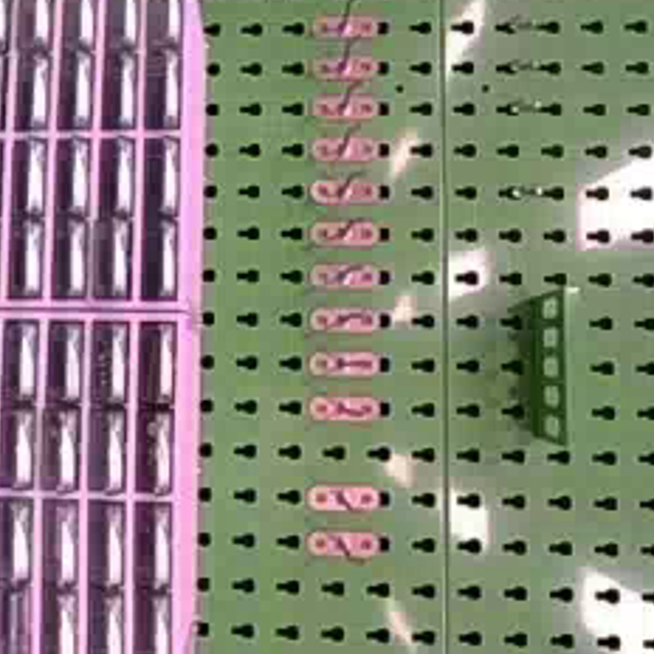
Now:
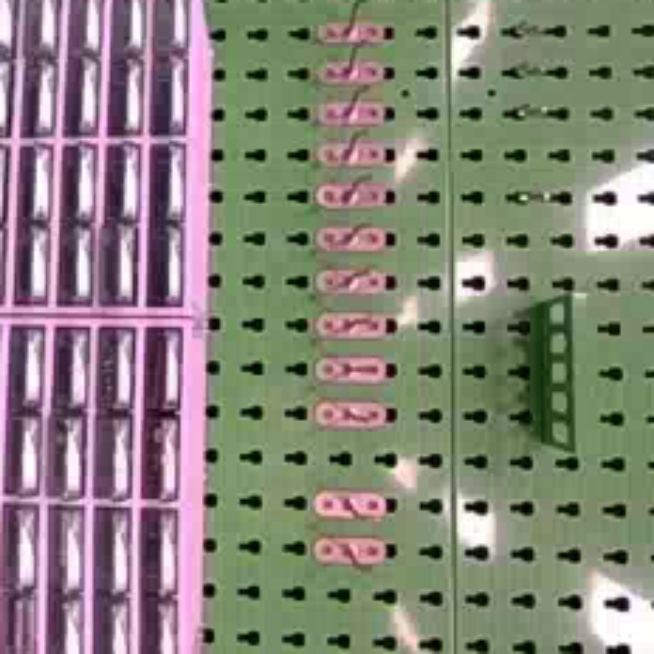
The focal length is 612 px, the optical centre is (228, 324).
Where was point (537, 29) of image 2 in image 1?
[530, 25]
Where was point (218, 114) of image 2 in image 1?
[212, 108]
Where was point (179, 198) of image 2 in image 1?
[173, 192]
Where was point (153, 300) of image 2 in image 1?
[147, 294]
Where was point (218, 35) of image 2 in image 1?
[212, 29]
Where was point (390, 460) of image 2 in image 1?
[384, 454]
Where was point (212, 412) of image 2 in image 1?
[206, 407]
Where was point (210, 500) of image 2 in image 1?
[204, 494]
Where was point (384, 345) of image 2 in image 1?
[378, 339]
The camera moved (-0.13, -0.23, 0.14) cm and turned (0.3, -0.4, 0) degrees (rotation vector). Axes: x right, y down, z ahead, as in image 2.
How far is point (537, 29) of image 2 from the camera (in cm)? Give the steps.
In image 1: (530, 25)
Lens distortion: small
With the camera's turn undone = (530, 25) rotated by (-0.3, 0.4, 0) degrees = (535, 28)
Disparity in x = 535 − 537 = -2 px, too small to triangulate
Estimated depth ≈ 70.8 cm
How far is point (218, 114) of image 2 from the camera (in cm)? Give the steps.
In image 1: (212, 108)
Lens distortion: small
With the camera's turn undone = (212, 108) rotated by (-0.3, 0.4, 0) degrees = (216, 112)
Disparity in x = 216 − 218 = -2 px, too small to triangulate
Estimated depth ≈ 73.9 cm
